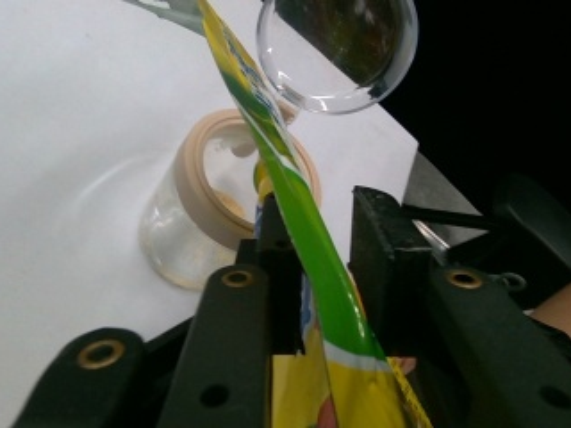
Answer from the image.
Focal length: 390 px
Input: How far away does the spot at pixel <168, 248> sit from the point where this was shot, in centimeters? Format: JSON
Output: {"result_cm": 25.7}
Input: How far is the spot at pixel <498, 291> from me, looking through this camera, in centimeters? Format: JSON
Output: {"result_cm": 7.0}
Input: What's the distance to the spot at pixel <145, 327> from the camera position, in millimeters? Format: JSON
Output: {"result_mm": 230}
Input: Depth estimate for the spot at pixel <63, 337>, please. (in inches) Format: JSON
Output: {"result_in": 8.1}
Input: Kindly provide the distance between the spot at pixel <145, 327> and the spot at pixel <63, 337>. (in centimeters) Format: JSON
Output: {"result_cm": 4.3}
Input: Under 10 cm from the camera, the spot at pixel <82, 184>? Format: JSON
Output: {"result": false}
